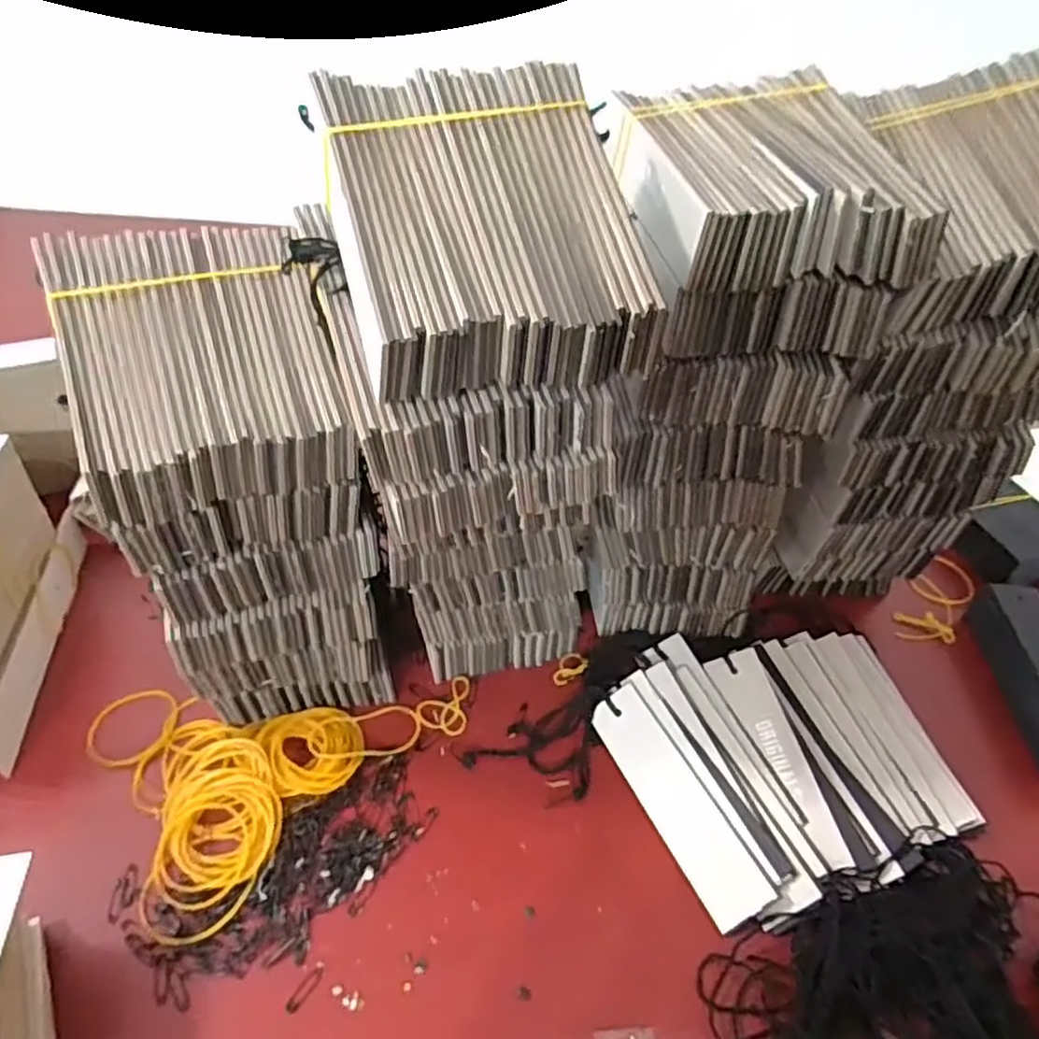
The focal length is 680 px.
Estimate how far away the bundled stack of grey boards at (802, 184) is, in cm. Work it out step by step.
Opposite edges: (629, 205), (942, 202)
Real size ≈ 13.6 cm
Size in pixels = √((942 - 629)² + (205 - 202)²) = 313 px
Distance = focal length × real size / size in pixels = 680 × 13.6 / 313 = 29.5 cm
